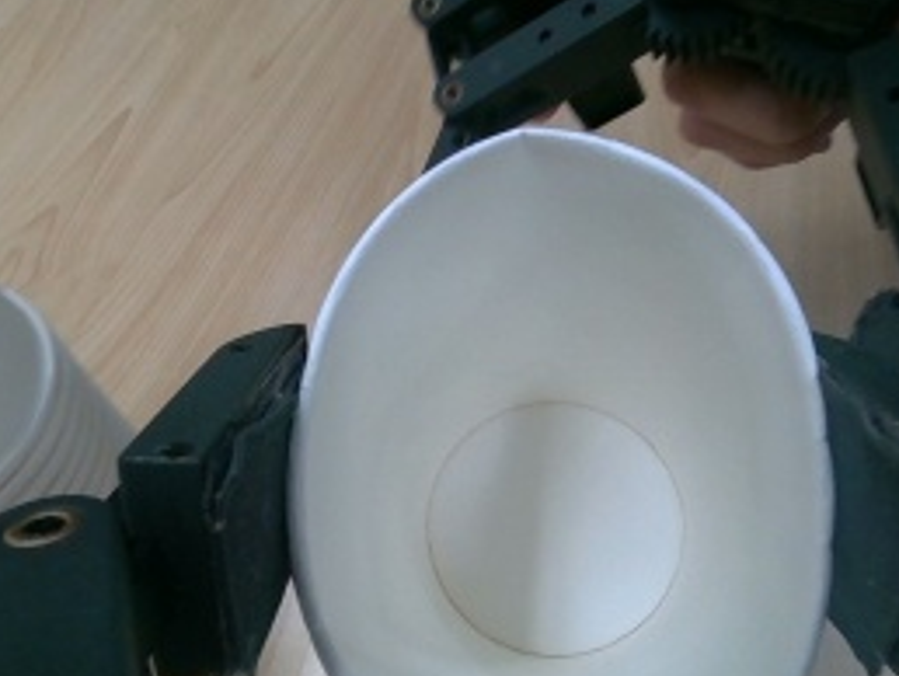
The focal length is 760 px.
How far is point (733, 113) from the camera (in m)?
0.176
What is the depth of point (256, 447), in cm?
8.0
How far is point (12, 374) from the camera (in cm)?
15.5
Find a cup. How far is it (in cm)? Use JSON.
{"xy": [555, 496], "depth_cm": 12.9}
